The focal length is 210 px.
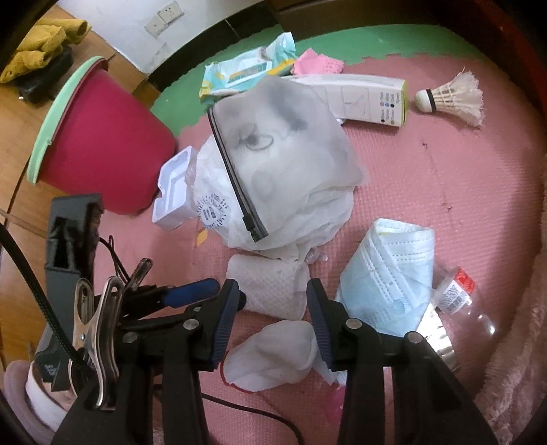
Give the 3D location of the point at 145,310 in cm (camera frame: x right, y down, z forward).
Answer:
(-11.6, 7.3, 15.3)

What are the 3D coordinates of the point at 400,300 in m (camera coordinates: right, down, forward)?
(0.073, 0.041, 0.102)

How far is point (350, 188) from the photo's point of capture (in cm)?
16.6

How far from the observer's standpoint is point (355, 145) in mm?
192

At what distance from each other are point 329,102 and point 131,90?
906 millimetres

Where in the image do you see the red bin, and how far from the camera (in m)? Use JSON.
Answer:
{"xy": [109, 144], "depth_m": 0.217}

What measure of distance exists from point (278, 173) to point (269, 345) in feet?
0.40

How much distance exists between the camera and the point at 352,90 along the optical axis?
158mm

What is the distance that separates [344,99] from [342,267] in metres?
0.16

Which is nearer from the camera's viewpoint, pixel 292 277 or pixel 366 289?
pixel 366 289

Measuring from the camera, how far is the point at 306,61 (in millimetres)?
227

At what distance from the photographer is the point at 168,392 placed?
0.136 ft

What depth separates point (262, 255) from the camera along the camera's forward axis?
0.589 feet

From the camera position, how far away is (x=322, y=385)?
13.3cm

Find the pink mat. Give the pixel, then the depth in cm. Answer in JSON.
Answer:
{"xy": [444, 164], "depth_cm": 14.2}

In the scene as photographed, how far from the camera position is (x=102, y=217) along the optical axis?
0.52m

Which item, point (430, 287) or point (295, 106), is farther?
point (295, 106)

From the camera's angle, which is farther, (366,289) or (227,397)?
(227,397)

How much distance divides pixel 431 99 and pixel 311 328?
0.25 m
